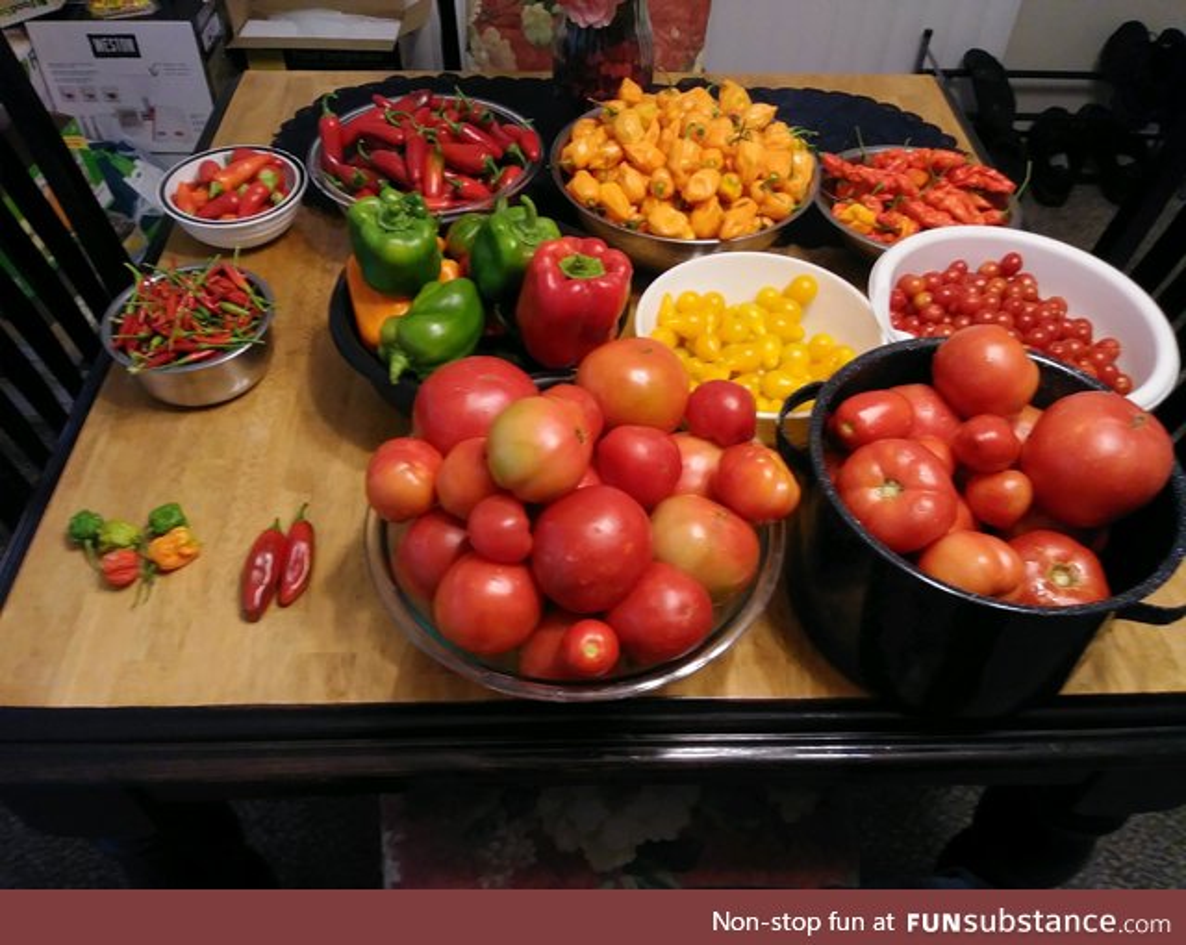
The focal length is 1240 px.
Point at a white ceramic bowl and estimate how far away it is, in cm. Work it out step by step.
Pixel: (1055, 278)
Endpoints: (895, 245), (1177, 345)
Size in pixels = √((1177 − 895)² + (345 − 245)²) = 299 px
Physical size ≈ 27.3 cm
Depth = focal length × physical size ÷ size in pixels = 1240 × 27.3 ÷ 299 = 113.2 cm
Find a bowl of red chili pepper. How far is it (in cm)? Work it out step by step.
Pixel: (425, 151)
Endpoints: (310, 149), (542, 154)
Size in pixels = √((542 − 310)² + (154 − 149)²) = 232 px
Physical size ≈ 24.0 cm
Depth = focal length × physical size ÷ size in pixels = 1240 × 24.0 ÷ 232 = 128.3 cm
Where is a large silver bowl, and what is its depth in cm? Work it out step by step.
Pixel: (575, 688)
Endpoints: (393, 621), (742, 632)
Size in pixels = √((742 − 393)² + (632 − 621)²) = 349 px
Physical size ≈ 24.0 cm
Depth = focal length × physical size ÷ size in pixels = 1240 × 24.0 ÷ 349 = 85.3 cm
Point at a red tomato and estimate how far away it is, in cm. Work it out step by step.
Pixel: (1096, 458)
Endpoints: (1021, 469), (1172, 445)
Size in pixels = √((1172 − 1021)² + (469 − 445)²) = 153 px
Physical size ≈ 10.1 cm
Depth = focal length × physical size ÷ size in pixels = 1240 × 10.1 ÷ 153 = 81.9 cm
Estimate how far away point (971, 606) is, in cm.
76.9
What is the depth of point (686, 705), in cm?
89.8
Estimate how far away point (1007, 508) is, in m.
0.838
